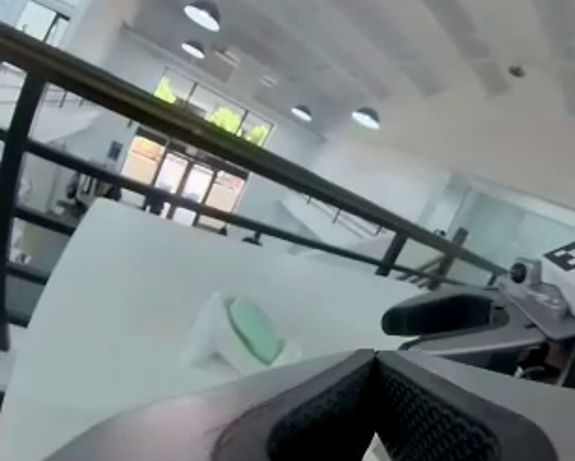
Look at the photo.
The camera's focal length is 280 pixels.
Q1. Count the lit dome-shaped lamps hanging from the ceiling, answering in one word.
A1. Four

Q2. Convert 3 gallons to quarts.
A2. 12 quarts

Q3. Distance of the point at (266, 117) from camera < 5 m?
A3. no

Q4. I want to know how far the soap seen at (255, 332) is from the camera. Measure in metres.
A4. 0.35 m

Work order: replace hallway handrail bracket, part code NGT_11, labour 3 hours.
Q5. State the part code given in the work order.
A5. NGT_11

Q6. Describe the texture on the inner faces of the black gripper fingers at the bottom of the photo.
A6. Small raised bumps in a grid

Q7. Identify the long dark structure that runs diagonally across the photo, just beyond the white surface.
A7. It is a metal railing with horizontal bars.

